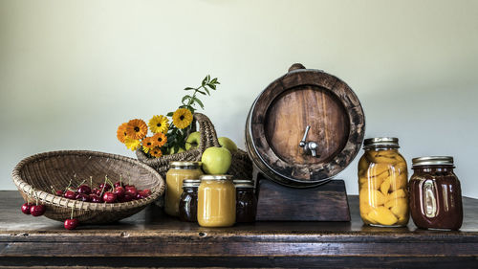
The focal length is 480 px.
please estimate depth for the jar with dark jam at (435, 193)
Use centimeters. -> 90.5 cm
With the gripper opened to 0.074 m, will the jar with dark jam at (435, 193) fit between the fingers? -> nope
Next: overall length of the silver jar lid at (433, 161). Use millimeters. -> 77 mm
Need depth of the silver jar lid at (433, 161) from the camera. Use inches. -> 36.2 in
